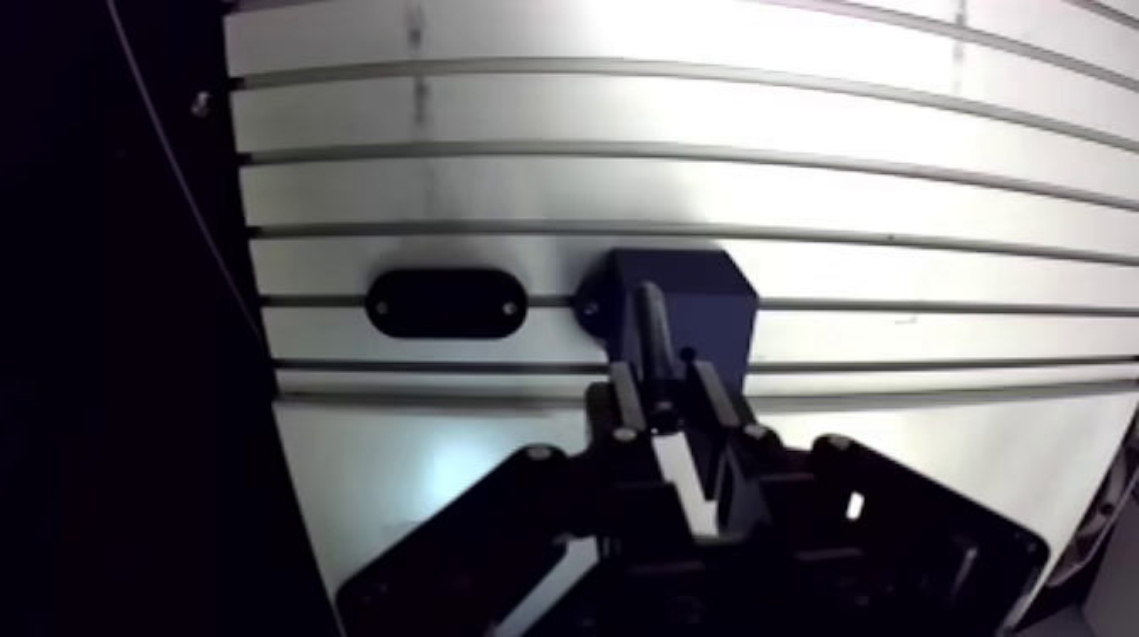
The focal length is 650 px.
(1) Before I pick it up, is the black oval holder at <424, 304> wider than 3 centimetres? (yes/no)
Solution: Yes.
